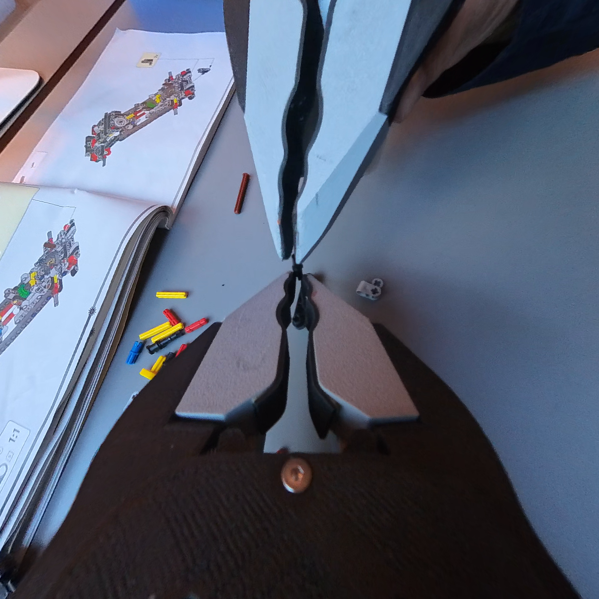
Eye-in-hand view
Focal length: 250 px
The z-distance from the camera to the brown axle at pixel (241, 193) is 211 millimeters.
The camera's distance to the open instruction booklet at pixel (113, 129) is greater than its distance to the grey table at pixel (486, 226) by 82 millimeters.
Relative to the camera, the spot at pixel (308, 186) sits at a depth of 101 millimeters.
